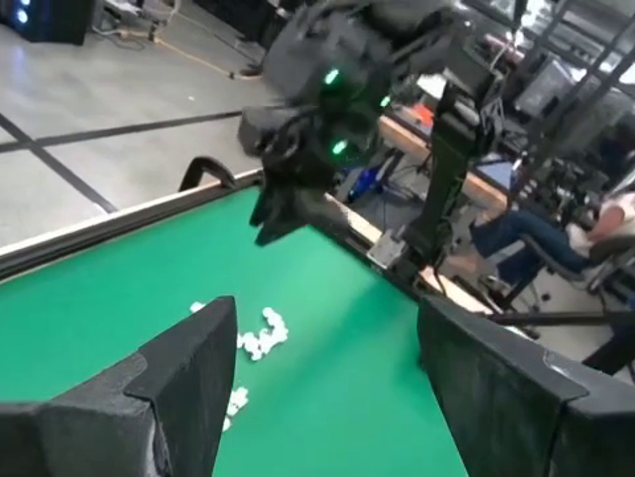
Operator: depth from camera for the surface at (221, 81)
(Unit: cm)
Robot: It's roughly 385.6 cm from the lens.
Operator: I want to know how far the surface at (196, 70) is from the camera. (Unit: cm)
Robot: I'd estimate 376.3 cm.
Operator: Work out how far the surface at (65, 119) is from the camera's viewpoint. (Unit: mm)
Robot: Maybe 2158 mm.
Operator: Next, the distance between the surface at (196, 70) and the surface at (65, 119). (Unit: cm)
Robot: They're about 184.3 cm apart.
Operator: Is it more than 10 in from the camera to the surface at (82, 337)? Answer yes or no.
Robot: yes
